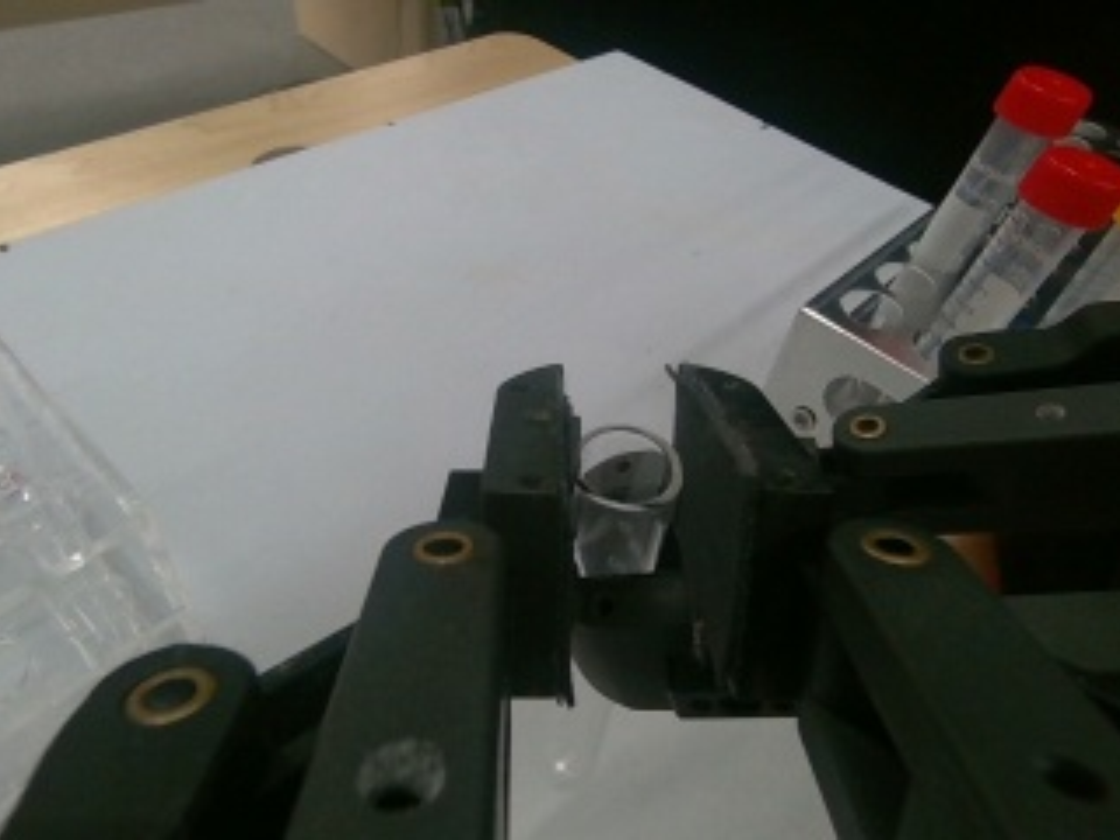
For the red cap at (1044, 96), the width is 2 cm.
